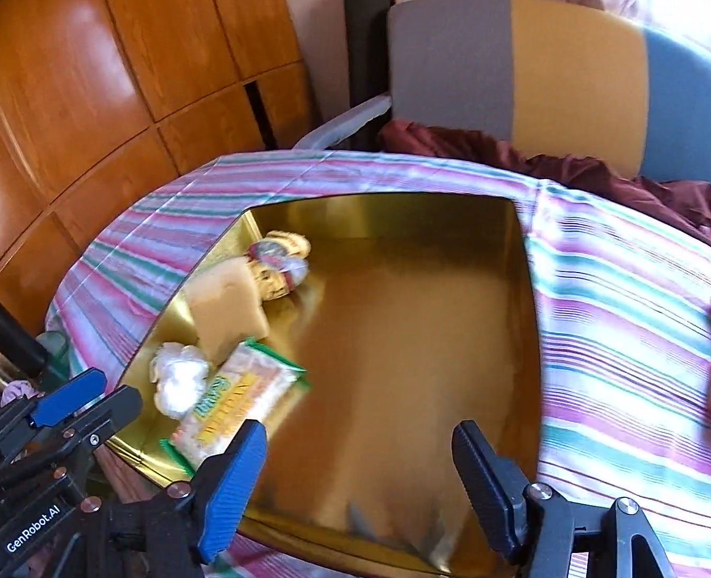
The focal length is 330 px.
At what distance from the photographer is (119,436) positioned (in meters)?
0.178

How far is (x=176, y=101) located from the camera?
769 mm

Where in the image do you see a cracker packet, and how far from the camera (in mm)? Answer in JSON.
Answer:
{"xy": [233, 409], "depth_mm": 185}

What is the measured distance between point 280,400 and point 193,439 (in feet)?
0.226

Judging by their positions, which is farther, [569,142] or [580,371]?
[569,142]

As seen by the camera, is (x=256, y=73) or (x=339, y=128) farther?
(x=256, y=73)

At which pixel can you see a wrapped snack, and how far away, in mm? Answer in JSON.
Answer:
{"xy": [278, 269], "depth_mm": 269}

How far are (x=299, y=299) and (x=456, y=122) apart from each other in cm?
82.0

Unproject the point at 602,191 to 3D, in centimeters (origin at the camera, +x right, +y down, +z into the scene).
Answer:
(32.8, -14.6, 33.3)

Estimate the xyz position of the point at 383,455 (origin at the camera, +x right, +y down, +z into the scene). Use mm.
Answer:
(17, 98, 176)

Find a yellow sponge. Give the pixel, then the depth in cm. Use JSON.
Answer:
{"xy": [225, 311], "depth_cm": 22.4}

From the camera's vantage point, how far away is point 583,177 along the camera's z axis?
35.0cm

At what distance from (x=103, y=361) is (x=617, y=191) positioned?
26.85 inches

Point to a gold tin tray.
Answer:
(530,338)

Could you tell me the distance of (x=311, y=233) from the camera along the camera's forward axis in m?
0.346

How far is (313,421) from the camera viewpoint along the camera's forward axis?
0.201 meters

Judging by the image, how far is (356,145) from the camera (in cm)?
85.4

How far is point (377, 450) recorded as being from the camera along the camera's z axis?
0.179m

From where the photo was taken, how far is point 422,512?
0.146m

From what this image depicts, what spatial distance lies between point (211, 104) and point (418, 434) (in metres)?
1.124
